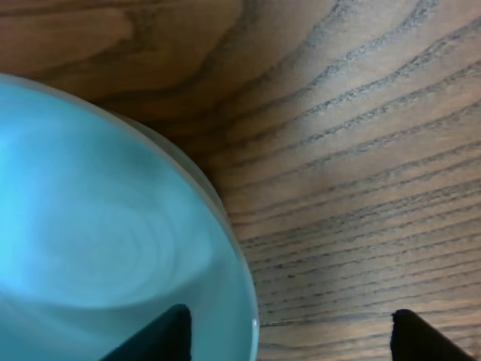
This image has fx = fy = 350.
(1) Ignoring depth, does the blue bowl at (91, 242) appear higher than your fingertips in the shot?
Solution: yes
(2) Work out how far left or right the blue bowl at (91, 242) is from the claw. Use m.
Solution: left 0.073 metres
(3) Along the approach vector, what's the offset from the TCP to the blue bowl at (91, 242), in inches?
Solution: roughly 1.4 inches
